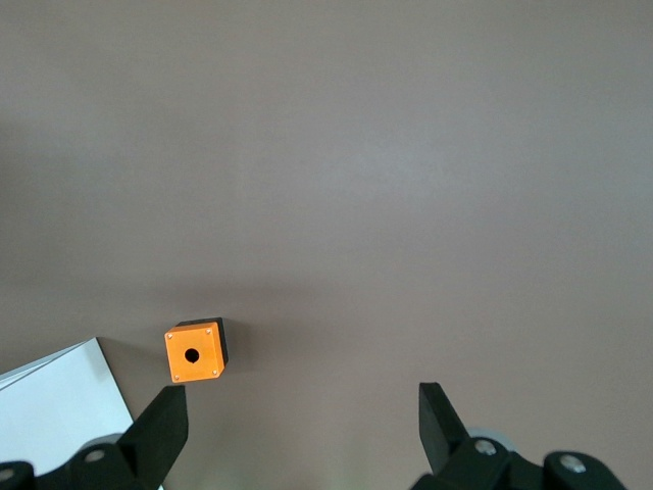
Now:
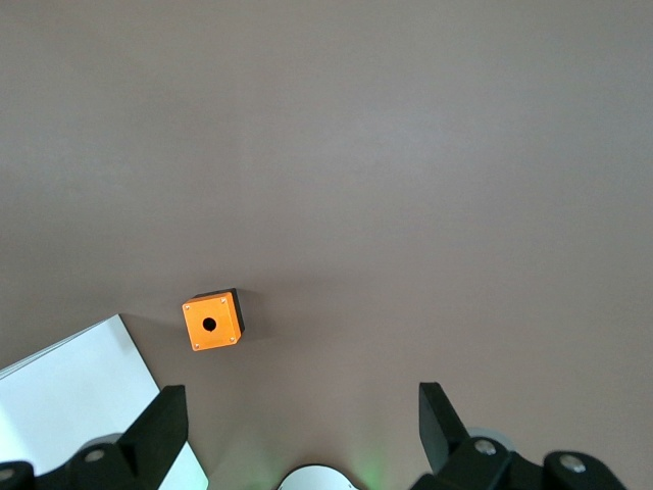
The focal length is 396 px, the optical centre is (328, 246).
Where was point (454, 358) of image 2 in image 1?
hidden
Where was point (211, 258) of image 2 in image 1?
[199, 285]
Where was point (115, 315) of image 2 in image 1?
[92, 339]
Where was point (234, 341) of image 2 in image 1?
[216, 374]
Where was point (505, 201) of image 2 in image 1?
[501, 244]
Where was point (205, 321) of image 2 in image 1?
[188, 351]
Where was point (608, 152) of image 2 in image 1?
[603, 202]
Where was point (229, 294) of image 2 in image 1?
[214, 324]
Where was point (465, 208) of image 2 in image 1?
[461, 249]
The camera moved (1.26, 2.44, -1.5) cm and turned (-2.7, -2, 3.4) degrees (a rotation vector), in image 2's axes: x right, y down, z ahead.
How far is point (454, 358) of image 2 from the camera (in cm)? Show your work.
Match in image 1: hidden, so can't triangulate
Depth ~ 68.1 cm
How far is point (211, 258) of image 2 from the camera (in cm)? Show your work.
Match in image 1: (199, 285)
Lens distortion: small
Without the rotation = (199, 285) rotated by (2.7, 2, -3.4) degrees = (217, 273)
Parallax in y = 273 - 258 = 15 px
Pixels from centre = 273 - 246 = 27 px
Depth = (focal length * move down - pixels from centre * move ahead) / parallax = (396 * 2.44 - 27 * (-1.5)) / 15 = (966.24 - (-40.5)) / 15 = 1006.74 / 15 = 67.1 cm
